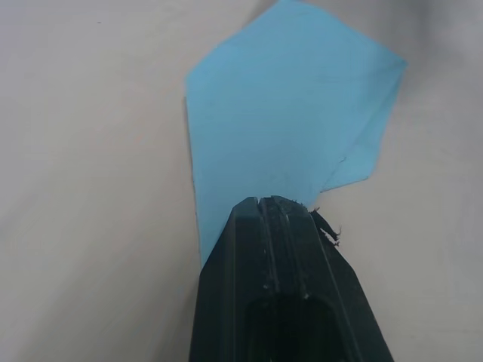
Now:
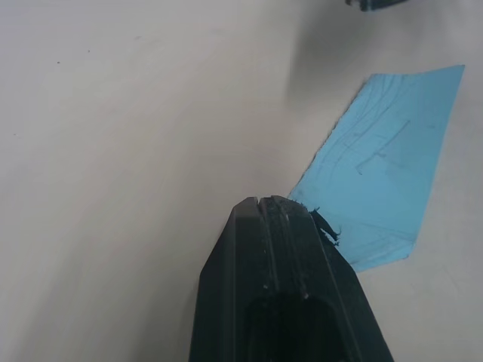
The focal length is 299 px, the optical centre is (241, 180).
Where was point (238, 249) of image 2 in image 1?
on the gripper
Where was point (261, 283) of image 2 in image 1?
on the gripper
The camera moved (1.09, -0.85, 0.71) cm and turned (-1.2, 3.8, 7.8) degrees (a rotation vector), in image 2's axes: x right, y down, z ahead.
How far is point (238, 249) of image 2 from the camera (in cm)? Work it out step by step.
Same point in image 1: it moves with the camera, so can't triangulate
Depth by eye ≈ 6.3 cm
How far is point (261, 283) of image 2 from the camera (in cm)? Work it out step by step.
Same point in image 1: it moves with the camera, so can't triangulate
Depth by eye ≈ 5.7 cm
